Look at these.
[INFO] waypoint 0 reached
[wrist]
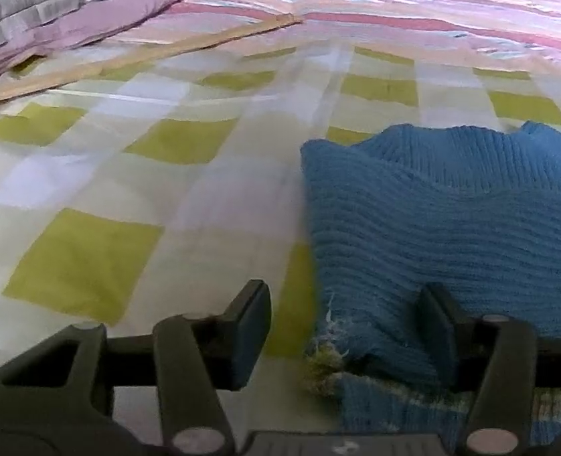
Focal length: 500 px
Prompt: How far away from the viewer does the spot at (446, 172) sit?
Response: 23.8 cm

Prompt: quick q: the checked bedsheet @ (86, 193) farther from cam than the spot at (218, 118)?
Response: no

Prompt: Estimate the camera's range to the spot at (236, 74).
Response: 39.4 cm

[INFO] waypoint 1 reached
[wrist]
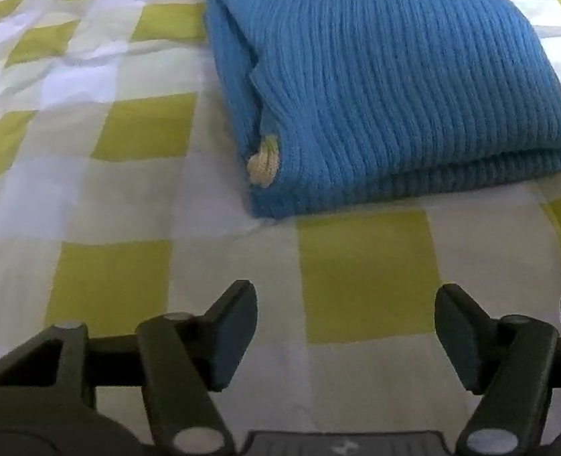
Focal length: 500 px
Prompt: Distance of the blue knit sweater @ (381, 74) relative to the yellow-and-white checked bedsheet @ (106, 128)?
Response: 16.4 cm

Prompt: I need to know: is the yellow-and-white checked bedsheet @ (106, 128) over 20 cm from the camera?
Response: yes

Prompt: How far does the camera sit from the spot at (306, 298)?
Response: 20.1 cm

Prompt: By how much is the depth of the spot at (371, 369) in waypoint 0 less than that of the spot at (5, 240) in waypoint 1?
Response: 9.0 cm

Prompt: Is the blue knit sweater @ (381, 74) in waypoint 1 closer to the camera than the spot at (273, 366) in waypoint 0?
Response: no

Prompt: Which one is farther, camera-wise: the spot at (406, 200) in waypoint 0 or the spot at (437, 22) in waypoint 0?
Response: the spot at (437, 22) in waypoint 0

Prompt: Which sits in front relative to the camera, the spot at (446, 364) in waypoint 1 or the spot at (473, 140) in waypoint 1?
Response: the spot at (446, 364) in waypoint 1

